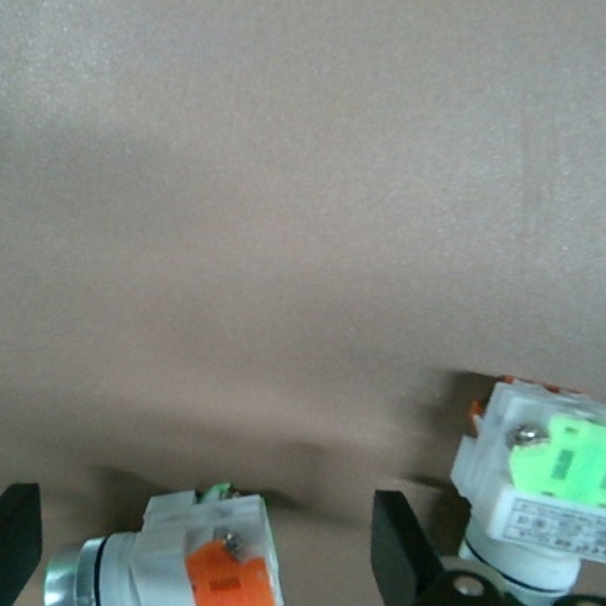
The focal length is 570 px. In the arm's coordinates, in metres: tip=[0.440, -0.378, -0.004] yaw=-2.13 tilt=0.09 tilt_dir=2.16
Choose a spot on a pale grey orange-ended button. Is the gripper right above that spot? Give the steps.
Pale grey orange-ended button: pixel (188, 589)
Where the gripper would land: (208, 524)
Gap right in the picture: about -0.003 m
Gap up in the picture: about -0.005 m
Picture right, in the arm's axes = (cos(yaw), sin(yaw)) = (cos(-2.13), sin(-2.13)) = (-0.531, -0.848)
Picture up, in the arm's axes = (-sin(yaw), cos(yaw)) = (0.848, -0.531)
Move = gap right * picture right + gap up * picture up = -0.003 * (-0.531, -0.848) + (-0.005) * (0.848, -0.531) = (-0.003, 0.005) m
Target = tip + move = (0.440, -0.378) + (-0.003, 0.005) = (0.437, -0.373) m
Length of the move = sqrt((-0.003)^2 + 0.005^2) = 0.006 m
Lined up (within 0.02 m)? 0.006 < 0.02, so yes
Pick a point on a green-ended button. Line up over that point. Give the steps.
Green-ended button: pixel (567, 481)
Where the gripper would land: (208, 524)
Gap right in the picture: about 0.089 m
Gap up in the picture: about 0.025 m
Picture right, in the arm's axes = (cos(yaw), sin(yaw)) = (cos(-2.13), sin(-2.13)) = (-0.531, -0.848)
Picture up, in the arm's axes = (-sin(yaw), cos(yaw)) = (0.848, -0.531)
Move = gap right * picture right + gap up * picture up = 0.089 * (-0.531, -0.848) + 0.025 * (0.848, -0.531) = (-0.026, -0.089) m
Target = tip + move = (0.440, -0.378) + (-0.026, -0.089) = (0.414, -0.467) m
Length of the move = sqrt((-0.026)^2 + (-0.089)^2) = 0.093 m
Lined up before moving (within 0.02 m)? 0.093 >= 0.02, so no
